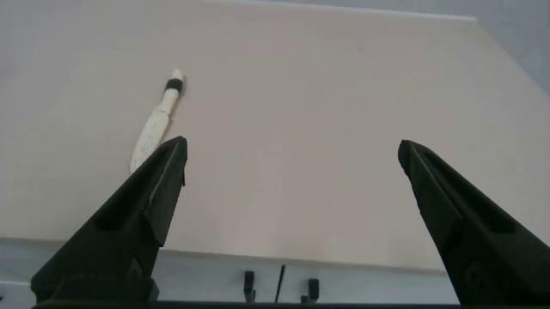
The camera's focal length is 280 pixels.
Okay, point (302, 51) versus point (217, 240): which one's closer to the camera?
point (217, 240)

How far from the camera would you say point (174, 93) is (centimetres)? Number only.
42.3

I'd like the distance from the camera to point (380, 24). (Unit: centimetres) Number only.
63.4

So how far is point (174, 87) from point (217, 240) (centimetres)? Number only.
25.6

